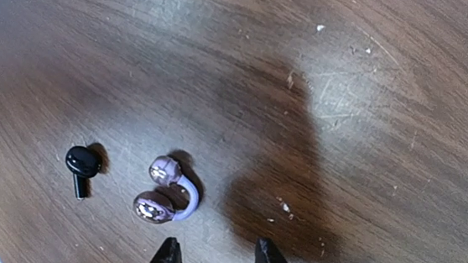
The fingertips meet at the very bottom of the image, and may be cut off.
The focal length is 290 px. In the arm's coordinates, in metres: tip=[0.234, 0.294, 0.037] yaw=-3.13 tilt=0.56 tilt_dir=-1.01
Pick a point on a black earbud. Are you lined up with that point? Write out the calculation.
Black earbud: pixel (84, 163)
Spot straight below the gripper: (235, 227)
Error right in the image ~ -0.075 m
Error up in the image ~ 0.027 m
Image right, in the arm's axes = (cos(yaw), sin(yaw)) = (cos(-3.13), sin(-3.13)) = (-1.000, -0.012)
Image up, in the arm's axes = (-sin(yaw), cos(yaw)) = (0.012, -1.000)
Move = error right * image right + error up * image up = -0.075 * (-1.000, -0.012) + 0.027 * (0.012, -1.000) = (0.075, -0.026) m
New position = tip + move = (0.234, 0.294) + (0.075, -0.026) = (0.309, 0.268) m
Length of the move = sqrt(0.075**2 + (-0.026)**2) = 0.079 m
Lined up (within 0.02 m)? 0.079 >= 0.02, so no
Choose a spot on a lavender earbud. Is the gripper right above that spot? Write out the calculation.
Lavender earbud: pixel (155, 208)
Spot straight below the gripper: (235, 227)
Error right in the image ~ -0.033 m
Error up in the image ~ 0.009 m
Image right, in the arm's axes = (cos(yaw), sin(yaw)) = (cos(-3.13), sin(-3.13)) = (-1.000, -0.012)
Image up, in the arm's axes = (-sin(yaw), cos(yaw)) = (0.012, -1.000)
Move = error right * image right + error up * image up = -0.033 * (-1.000, -0.012) + 0.009 * (0.012, -1.000) = (0.033, -0.009) m
New position = tip + move = (0.234, 0.294) + (0.033, -0.009) = (0.267, 0.285) m
Length of the move = sqrt(0.033**2 + (-0.009)**2) = 0.034 m
Lined up (within 0.02 m)? 0.034 >= 0.02, so no
